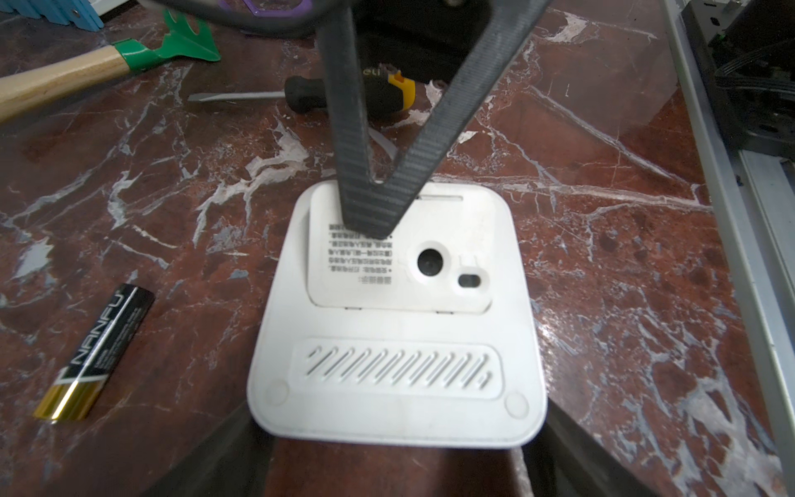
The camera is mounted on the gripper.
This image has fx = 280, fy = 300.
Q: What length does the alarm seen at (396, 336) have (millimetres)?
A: approximately 80mm
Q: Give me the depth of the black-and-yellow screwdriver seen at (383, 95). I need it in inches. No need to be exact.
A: approximately 7in
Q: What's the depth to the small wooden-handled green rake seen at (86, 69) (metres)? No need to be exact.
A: approximately 0.20m
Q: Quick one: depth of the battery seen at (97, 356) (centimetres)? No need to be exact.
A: approximately 11cm
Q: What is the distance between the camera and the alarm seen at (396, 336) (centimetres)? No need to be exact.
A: approximately 8cm
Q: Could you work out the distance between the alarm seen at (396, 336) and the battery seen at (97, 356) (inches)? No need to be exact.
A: approximately 5in
